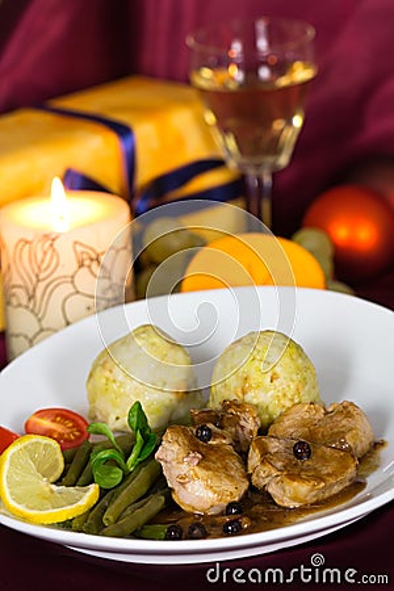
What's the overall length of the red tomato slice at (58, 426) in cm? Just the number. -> 3.2
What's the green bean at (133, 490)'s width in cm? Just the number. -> 0.9
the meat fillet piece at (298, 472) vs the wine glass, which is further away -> wine glass
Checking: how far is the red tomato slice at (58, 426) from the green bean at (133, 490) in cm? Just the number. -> 8.0
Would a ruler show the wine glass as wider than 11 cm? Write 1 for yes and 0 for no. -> 0
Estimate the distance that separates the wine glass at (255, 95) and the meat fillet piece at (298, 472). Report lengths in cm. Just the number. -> 40.0
